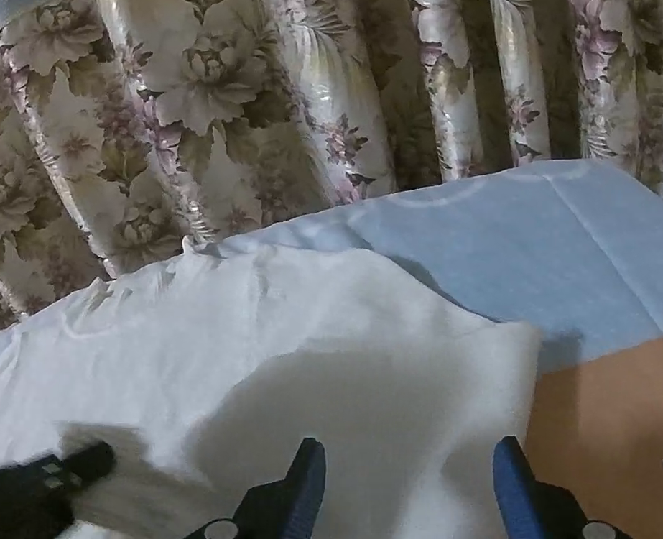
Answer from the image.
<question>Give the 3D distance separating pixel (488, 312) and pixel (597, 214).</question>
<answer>13.3 centimeters</answer>
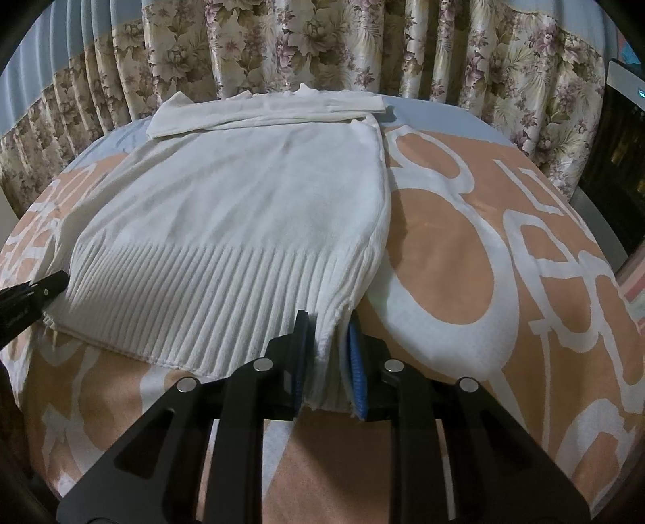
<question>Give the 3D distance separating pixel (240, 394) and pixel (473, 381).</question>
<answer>7.2 centimeters</answer>
